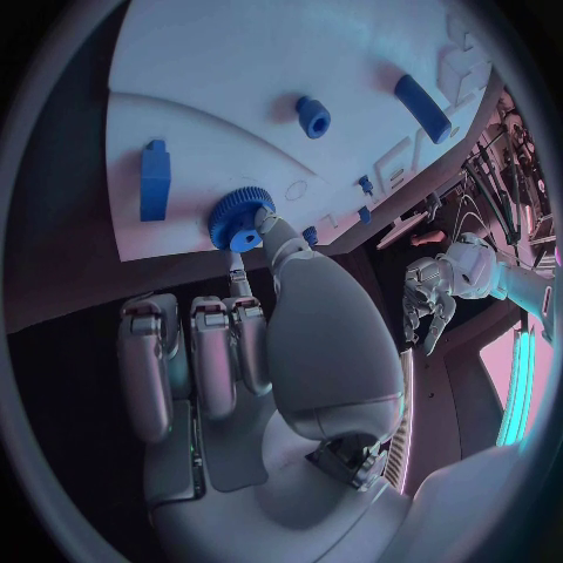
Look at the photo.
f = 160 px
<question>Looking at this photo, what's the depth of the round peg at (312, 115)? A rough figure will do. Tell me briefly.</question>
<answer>The camera sees the round peg at (312, 115) at a depth of 2 inches.</answer>
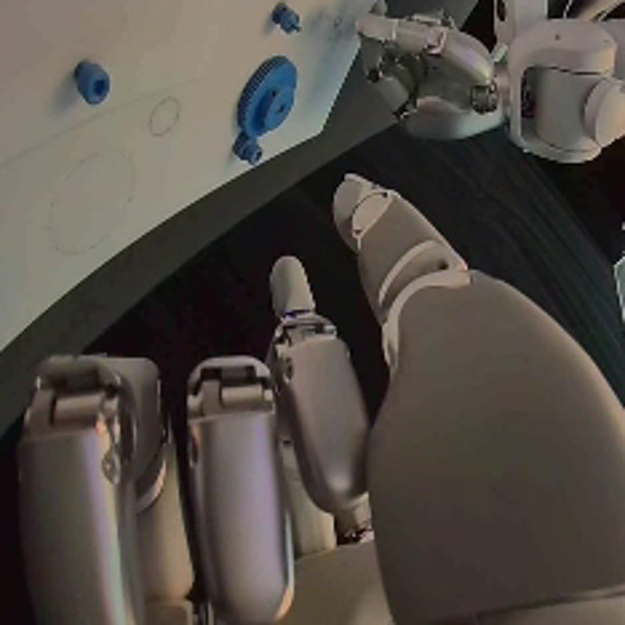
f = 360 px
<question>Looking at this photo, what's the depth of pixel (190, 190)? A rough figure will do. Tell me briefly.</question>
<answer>The camera sees pixel (190, 190) at a depth of 12 inches.</answer>
